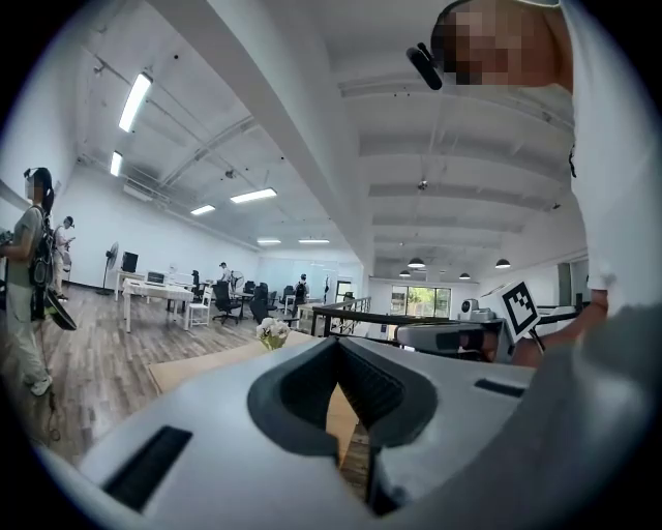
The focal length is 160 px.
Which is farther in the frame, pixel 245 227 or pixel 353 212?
pixel 245 227

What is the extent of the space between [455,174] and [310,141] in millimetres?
3163

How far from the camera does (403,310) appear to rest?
5.13 meters

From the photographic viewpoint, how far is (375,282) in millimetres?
5547

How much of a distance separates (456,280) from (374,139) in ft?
18.95

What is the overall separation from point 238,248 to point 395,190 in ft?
19.59

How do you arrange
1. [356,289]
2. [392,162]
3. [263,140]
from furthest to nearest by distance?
[356,289]
[392,162]
[263,140]

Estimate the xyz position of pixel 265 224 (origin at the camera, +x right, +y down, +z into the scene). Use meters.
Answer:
(-2.784, -1.581, 5.992)

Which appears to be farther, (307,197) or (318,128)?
(307,197)

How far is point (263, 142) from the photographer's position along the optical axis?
2250mm

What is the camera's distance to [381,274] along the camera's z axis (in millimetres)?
5754

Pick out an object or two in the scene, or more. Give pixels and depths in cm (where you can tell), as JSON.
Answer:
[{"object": "person", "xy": [25, 281]}, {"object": "flowers", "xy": [274, 330], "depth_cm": 61.5}]

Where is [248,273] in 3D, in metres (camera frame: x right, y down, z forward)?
(-3.565, 0.471, 6.097)

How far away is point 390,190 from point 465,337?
3.88 meters

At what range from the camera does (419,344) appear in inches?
6.11

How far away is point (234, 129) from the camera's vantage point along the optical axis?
175.0 cm

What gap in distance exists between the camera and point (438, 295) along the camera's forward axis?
5.01 metres

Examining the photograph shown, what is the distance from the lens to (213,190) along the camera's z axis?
3.66 metres
